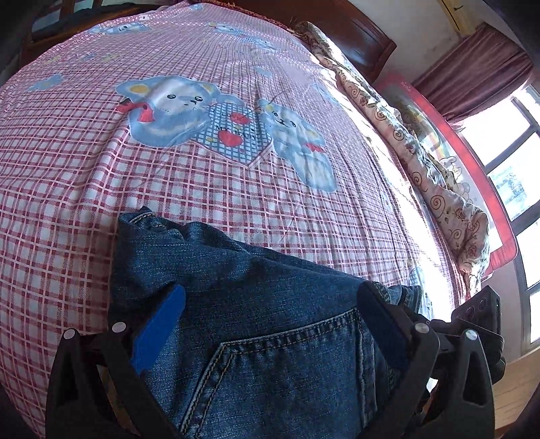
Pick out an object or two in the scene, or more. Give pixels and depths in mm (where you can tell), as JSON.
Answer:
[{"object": "rolled floral quilt", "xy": [422, 162], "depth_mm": 550}, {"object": "dark wooden headboard", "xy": [354, 37]}, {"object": "pink checked bedsheet", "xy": [203, 189], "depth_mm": 149}]

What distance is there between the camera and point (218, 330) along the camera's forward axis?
0.343 ft

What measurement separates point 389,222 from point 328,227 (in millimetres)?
176

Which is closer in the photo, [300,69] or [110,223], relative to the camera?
[110,223]

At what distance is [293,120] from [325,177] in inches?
4.34

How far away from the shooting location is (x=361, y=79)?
82.9cm

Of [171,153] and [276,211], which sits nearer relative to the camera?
[171,153]

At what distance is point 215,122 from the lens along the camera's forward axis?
0.193 metres

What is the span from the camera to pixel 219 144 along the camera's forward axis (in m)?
0.180

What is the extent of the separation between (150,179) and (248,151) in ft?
0.336

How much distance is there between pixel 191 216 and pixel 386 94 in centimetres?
199.6

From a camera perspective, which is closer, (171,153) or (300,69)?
(171,153)

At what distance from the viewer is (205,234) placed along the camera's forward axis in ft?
0.407

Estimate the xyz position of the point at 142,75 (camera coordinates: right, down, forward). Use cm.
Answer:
(-16.0, -19.2, 17.2)

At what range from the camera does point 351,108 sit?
593mm

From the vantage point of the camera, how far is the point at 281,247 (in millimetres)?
163

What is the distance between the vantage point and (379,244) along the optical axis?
0.251 m

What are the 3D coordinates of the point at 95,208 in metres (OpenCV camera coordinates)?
(-0.110, -0.012, 0.096)
